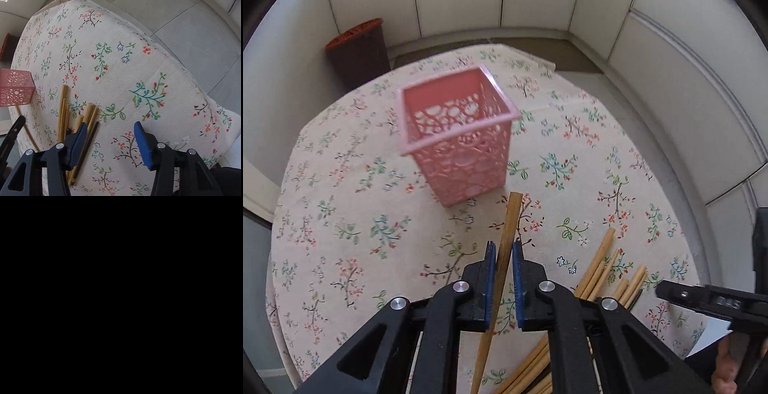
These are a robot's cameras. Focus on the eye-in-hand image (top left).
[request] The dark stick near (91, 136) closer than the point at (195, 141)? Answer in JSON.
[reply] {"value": false}
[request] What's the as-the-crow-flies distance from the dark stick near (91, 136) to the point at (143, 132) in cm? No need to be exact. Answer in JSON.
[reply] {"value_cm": 9}
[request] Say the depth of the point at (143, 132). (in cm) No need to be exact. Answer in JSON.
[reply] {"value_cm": 10}
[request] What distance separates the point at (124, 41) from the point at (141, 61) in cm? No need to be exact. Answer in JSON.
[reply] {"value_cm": 4}
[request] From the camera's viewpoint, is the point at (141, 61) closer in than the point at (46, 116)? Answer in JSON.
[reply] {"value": true}
